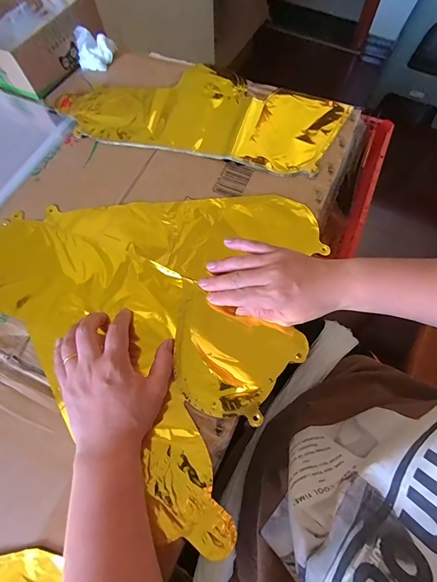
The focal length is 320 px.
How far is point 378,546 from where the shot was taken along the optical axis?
7.51 inches

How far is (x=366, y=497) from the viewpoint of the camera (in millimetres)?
218

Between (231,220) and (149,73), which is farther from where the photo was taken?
(149,73)

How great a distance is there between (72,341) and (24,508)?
0.15 metres

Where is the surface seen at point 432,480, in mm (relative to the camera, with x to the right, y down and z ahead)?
(133, 118, 197)

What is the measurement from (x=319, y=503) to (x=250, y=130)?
0.45m

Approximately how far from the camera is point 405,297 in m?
0.32

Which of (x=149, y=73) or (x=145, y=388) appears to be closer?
(x=145, y=388)

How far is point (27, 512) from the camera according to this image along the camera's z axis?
0.29m

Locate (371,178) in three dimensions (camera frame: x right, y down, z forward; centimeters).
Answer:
(36.5, -26.8, 75.6)

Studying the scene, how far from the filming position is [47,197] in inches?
16.89

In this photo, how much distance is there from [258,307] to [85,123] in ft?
1.27

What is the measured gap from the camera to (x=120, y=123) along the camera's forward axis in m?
0.48

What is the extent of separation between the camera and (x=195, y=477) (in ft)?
1.00

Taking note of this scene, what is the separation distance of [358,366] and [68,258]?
1.438 feet

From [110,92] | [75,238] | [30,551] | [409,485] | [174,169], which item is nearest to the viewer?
[409,485]

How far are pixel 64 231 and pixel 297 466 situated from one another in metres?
0.39

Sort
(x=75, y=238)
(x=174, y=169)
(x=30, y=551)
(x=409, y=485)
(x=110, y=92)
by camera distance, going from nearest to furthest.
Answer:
(x=409, y=485), (x=30, y=551), (x=75, y=238), (x=174, y=169), (x=110, y=92)

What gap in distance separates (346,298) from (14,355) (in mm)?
364

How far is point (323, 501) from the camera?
273mm

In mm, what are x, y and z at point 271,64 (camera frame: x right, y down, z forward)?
(302, -1292, 1810)

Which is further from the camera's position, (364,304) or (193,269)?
(193,269)

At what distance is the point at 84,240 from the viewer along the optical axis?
0.40 metres
